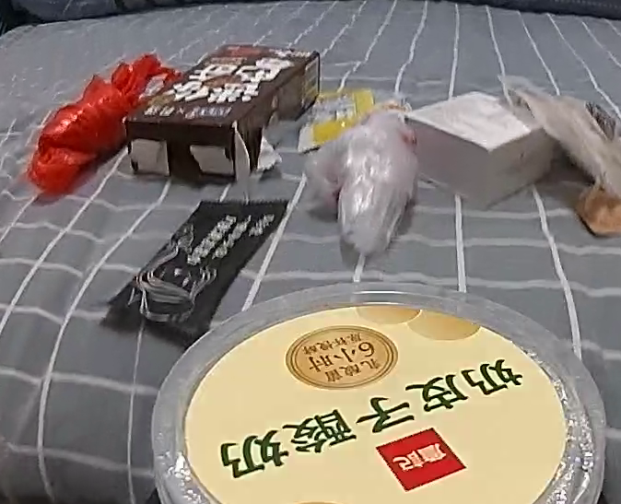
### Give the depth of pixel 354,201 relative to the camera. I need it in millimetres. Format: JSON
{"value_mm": 281}

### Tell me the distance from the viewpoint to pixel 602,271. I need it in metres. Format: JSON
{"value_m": 0.256}

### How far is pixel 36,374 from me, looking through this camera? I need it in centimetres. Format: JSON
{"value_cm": 25.5}

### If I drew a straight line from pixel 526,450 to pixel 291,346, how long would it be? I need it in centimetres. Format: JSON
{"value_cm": 5.3}

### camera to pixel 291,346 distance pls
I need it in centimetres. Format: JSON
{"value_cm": 11.9}

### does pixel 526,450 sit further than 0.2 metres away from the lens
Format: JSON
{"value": false}

